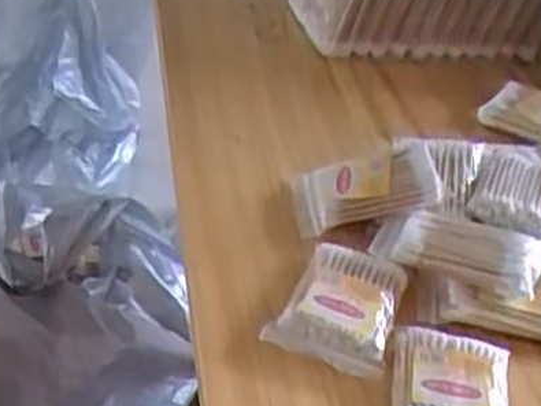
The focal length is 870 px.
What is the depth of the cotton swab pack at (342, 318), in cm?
47.3
